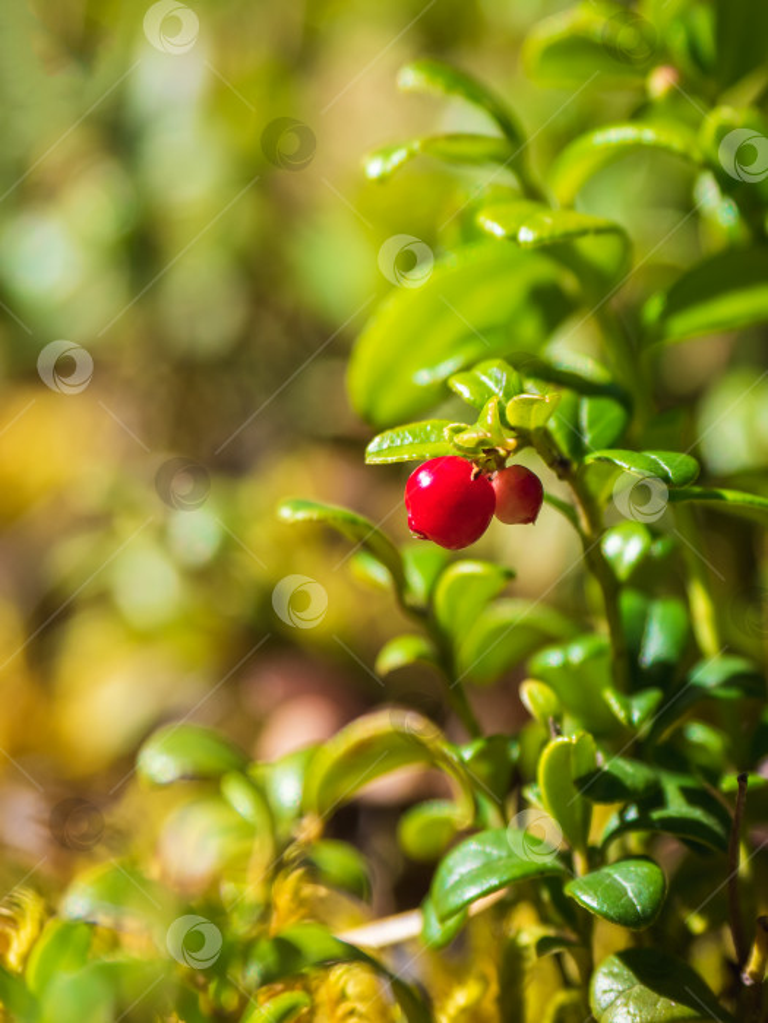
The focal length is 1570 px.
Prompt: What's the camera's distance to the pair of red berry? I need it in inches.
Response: Its depth is about 5.0 inches.

